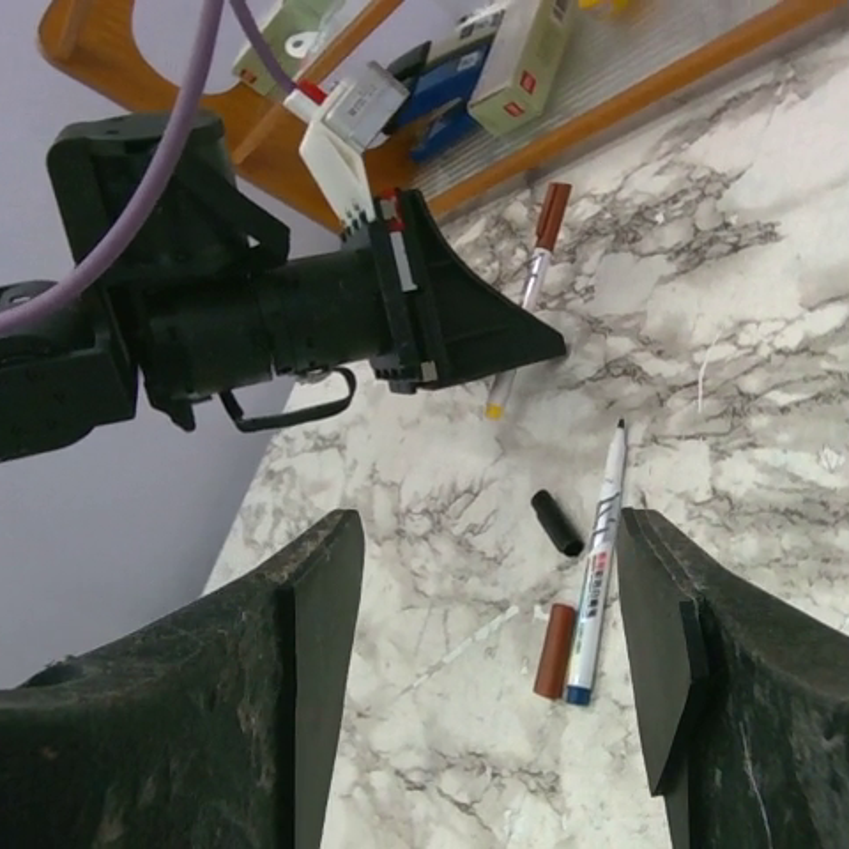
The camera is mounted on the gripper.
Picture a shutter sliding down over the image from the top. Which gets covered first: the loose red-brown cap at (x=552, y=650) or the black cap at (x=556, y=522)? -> The black cap.
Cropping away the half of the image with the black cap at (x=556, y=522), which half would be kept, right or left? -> Left.
